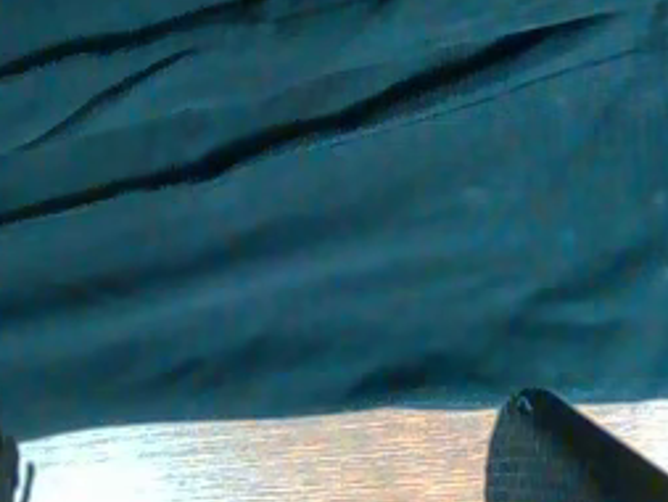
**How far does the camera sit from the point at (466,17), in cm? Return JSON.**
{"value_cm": 24.1}

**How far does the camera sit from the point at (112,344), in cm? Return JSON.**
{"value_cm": 30.0}

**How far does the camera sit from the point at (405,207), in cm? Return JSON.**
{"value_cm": 26.6}

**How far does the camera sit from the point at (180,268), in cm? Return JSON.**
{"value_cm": 28.6}

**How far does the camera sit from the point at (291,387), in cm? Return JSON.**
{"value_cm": 28.8}

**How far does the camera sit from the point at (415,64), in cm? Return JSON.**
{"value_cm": 25.1}

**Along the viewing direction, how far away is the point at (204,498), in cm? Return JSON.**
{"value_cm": 32.5}

